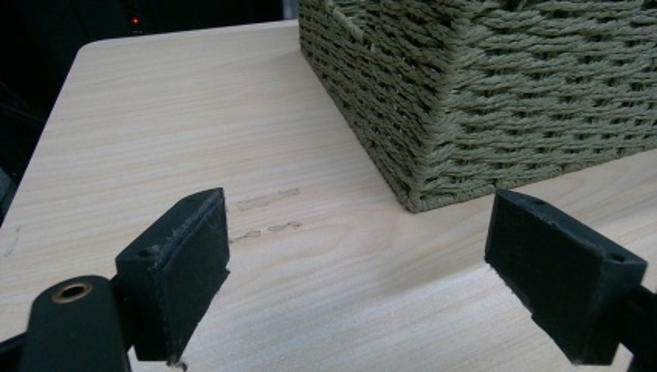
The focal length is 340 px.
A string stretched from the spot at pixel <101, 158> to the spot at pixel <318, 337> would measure 204 millimetres.
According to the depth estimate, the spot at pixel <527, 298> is 85 millimetres from the camera.
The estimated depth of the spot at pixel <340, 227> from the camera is 202 millimetres.
